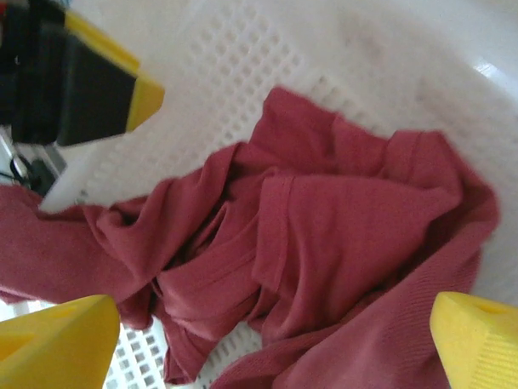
quick one: gripper goes right, does it move away from the white basket at pixel (394,54)? Return a boolean. false
If the goal is to move the gripper toward the cloth at pixel (320,231), is the correct sideways direction left or right? right
In the wrist camera image, which vertical direction is the white basket at pixel (394,54) from the cloth at pixel (320,231)? Reply with down or up. up
